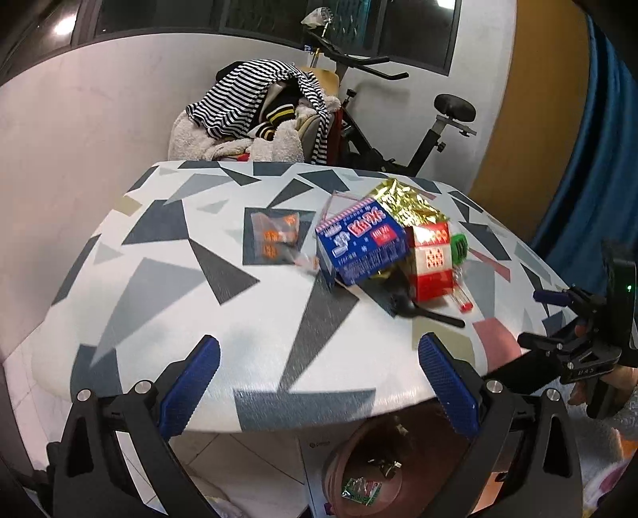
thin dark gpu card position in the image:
no thin dark gpu card in this image
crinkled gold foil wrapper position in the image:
x=407, y=203
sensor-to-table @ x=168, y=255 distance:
27.4 cm
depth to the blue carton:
25.0 cm
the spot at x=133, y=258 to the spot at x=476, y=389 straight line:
36.0 cm
